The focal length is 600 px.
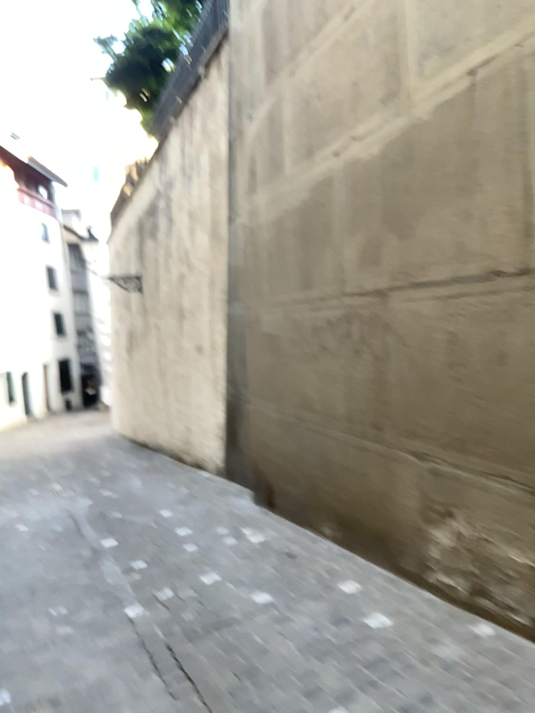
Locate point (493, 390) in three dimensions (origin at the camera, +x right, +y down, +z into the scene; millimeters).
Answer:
(1038, 189, 2727)

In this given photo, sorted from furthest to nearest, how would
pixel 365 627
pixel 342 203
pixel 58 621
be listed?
pixel 342 203 → pixel 58 621 → pixel 365 627

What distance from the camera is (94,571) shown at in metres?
4.47

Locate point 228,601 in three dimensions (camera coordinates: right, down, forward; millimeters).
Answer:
(-222, 1487, 3504)

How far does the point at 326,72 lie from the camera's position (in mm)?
4141

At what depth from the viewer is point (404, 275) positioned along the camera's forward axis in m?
3.38

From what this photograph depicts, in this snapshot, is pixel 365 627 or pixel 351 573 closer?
pixel 365 627

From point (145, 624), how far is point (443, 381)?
84.0 inches

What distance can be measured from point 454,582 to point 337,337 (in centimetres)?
179

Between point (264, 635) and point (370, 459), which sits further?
point (370, 459)

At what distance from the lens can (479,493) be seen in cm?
289

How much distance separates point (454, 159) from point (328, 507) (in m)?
2.75

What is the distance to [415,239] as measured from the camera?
324 centimetres

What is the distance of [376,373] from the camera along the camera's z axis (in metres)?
3.76

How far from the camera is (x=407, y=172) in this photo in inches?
128

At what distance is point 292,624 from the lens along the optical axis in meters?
3.06

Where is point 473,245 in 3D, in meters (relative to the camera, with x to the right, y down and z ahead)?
(0.97, -0.48, 2.79)

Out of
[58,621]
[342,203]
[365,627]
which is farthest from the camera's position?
[342,203]

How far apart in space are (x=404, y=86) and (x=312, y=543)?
3158 mm

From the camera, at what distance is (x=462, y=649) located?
258 centimetres

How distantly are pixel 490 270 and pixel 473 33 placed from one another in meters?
1.07

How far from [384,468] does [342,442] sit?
0.58 metres
